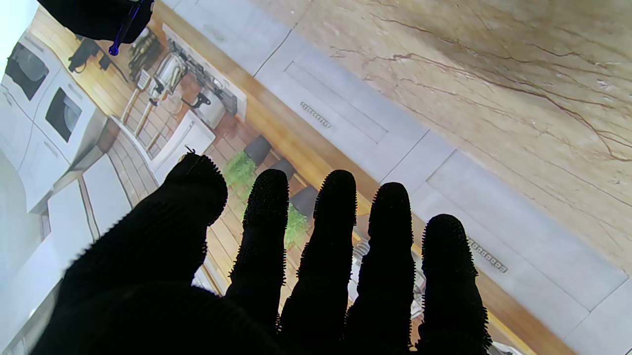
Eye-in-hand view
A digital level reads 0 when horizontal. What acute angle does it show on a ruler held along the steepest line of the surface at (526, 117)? 0°
